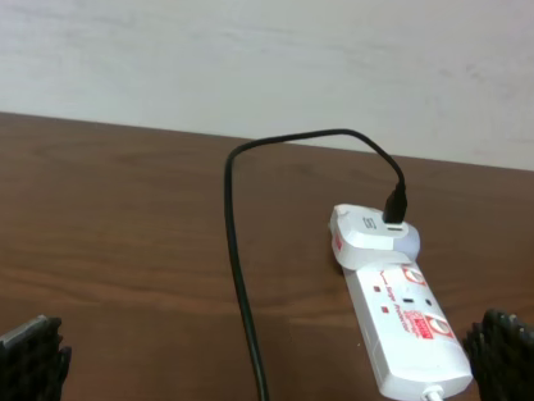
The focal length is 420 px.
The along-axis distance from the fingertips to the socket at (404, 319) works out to 16.6 cm.
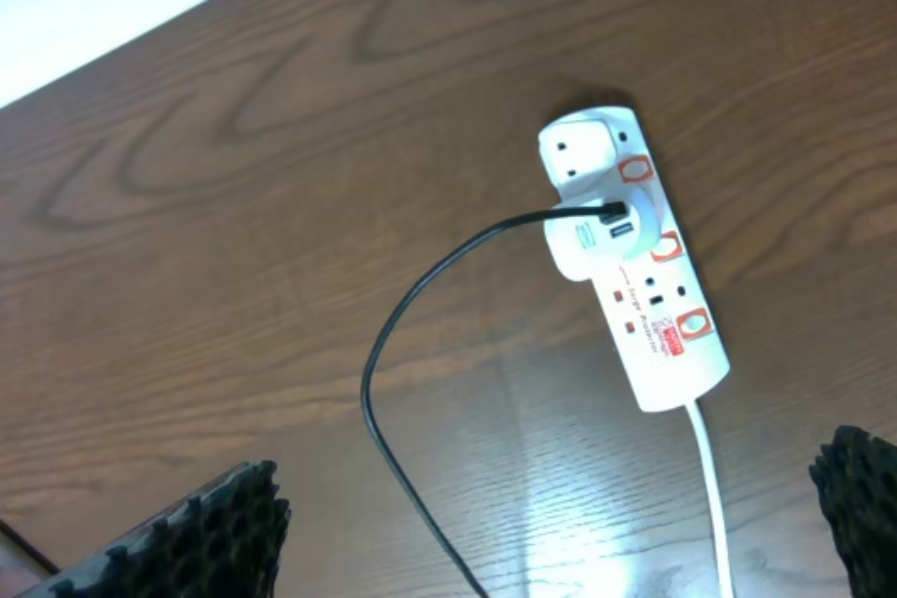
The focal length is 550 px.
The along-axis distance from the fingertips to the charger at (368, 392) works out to 28.4 cm.
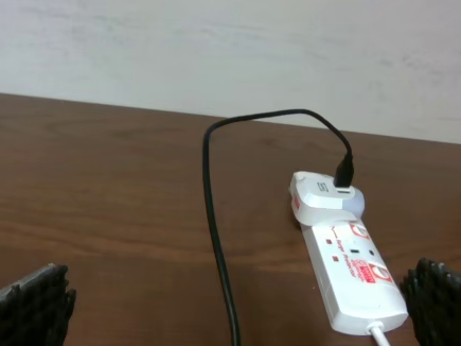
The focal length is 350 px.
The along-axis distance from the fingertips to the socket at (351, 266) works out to 16.6 cm.
